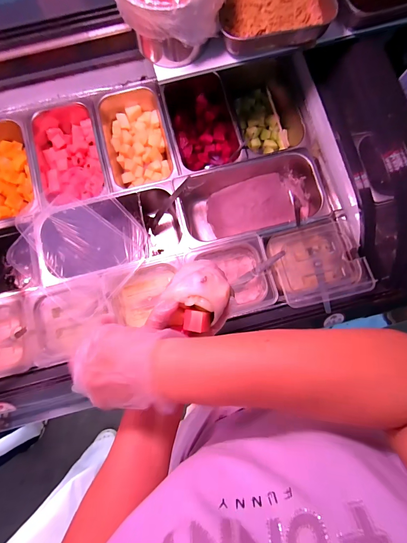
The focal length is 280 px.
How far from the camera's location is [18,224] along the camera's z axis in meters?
0.606

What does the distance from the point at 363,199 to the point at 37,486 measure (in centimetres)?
184.5

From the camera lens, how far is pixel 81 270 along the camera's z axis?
0.593 m

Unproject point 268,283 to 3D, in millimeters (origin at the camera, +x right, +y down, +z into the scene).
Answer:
(138, 25, 586)

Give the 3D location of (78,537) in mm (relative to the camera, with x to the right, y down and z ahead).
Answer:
(-135, 287, 298)

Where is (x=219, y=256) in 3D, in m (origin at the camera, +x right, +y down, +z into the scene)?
(0.035, -0.032, 0.618)

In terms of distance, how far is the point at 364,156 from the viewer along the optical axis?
599 millimetres

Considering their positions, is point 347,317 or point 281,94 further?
point 281,94

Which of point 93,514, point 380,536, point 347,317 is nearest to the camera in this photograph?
point 380,536

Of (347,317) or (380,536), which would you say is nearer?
(380,536)

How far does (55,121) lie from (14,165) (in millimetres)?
153

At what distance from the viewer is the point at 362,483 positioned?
20.0cm

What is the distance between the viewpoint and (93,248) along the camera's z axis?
605 mm

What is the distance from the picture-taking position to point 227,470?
24.4 cm

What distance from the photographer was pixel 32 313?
0.585 m

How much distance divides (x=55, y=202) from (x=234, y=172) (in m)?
0.425

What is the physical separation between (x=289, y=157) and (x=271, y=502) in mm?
608

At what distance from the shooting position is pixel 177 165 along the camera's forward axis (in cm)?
63.8

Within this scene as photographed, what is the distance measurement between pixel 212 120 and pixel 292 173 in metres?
0.246

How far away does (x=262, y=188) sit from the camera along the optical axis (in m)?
0.648

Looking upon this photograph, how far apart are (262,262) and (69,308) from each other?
0.422m

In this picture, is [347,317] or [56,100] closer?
[347,317]

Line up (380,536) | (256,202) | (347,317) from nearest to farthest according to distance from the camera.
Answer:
(380,536) → (347,317) → (256,202)
